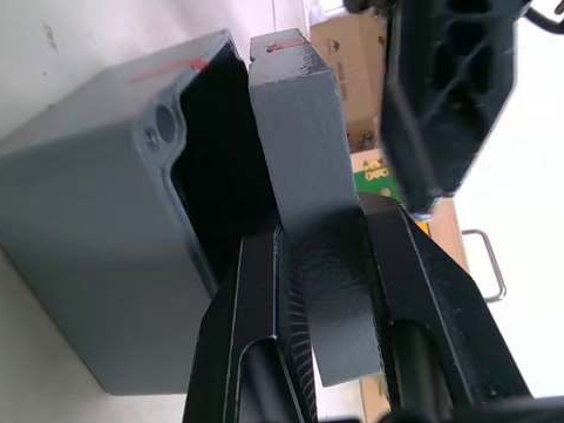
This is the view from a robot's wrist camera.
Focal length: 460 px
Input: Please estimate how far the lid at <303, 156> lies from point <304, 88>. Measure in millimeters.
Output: 13 millimeters.
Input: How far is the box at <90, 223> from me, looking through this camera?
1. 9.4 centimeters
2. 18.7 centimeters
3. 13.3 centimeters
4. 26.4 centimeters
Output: 1
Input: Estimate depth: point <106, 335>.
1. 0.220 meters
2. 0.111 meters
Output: 2
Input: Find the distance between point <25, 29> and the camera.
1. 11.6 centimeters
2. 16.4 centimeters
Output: 1
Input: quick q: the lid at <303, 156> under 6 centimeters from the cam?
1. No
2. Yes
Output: 1
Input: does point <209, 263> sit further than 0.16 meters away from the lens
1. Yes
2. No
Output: 2
